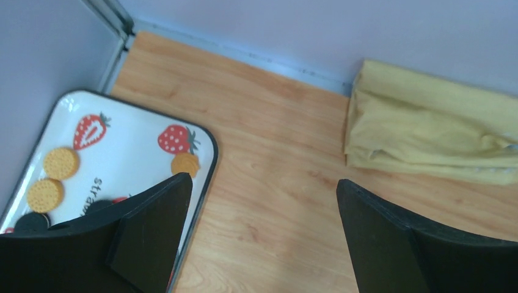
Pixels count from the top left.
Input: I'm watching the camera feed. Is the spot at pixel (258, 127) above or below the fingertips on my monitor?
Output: In the photo, the spot at pixel (258, 127) is above the fingertips.
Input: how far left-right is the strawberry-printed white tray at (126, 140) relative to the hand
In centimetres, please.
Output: Should be 21.0cm to the left.
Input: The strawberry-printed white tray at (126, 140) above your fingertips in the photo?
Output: Yes.
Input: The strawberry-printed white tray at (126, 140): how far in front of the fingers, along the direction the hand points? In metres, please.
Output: Close to 0.180m.
